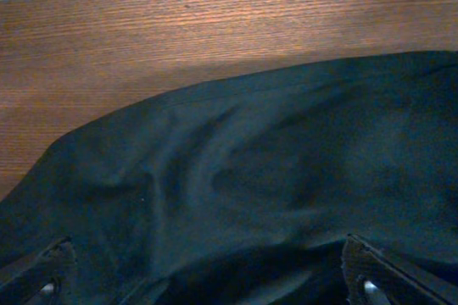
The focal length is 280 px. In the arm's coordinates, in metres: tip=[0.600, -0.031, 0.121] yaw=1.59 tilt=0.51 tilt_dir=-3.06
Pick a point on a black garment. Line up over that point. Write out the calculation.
Black garment: at (207, 191)
Spot straight below the gripper: (215, 203)
Gap right in the image ≈ -0.007 m
Gap up in the image ≈ 0.009 m
Image right, in the arm's axes = (cos(yaw), sin(yaw)) = (cos(1.59), sin(1.59)) = (-0.019, 1.000)
Image up, in the arm's axes = (-sin(yaw), cos(yaw)) = (-1.000, -0.019)
Move = gap right × image right + gap up × image up = -0.007 × (-0.019, 1.000) + 0.009 × (-1.000, -0.019) = (-0.009, -0.007) m
Goal = tip + move = (0.600, -0.031) + (-0.009, -0.007) = (0.591, -0.038) m
Length of the move = √((-0.009)² + (-0.007)²) = 0.011 m
Lined up already (within 0.02 m)? 0.011 < 0.02, so yes
